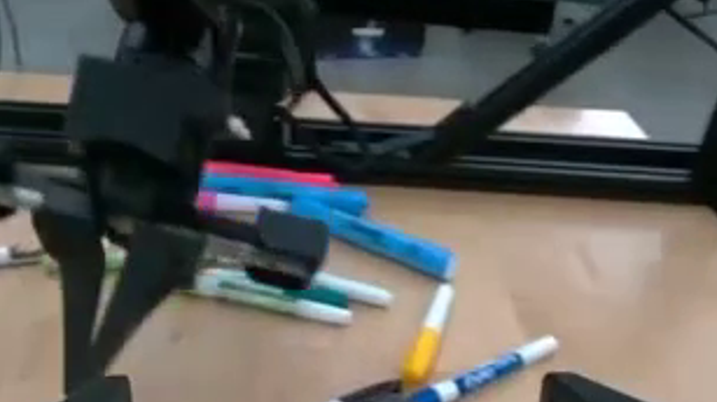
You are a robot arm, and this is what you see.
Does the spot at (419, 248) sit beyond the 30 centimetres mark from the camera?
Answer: yep
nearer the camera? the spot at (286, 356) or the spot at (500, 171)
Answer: the spot at (286, 356)
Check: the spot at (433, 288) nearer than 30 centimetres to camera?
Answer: nope
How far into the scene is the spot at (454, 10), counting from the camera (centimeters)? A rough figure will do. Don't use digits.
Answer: eighty-eight centimetres
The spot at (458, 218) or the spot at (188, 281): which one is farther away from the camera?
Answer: the spot at (458, 218)
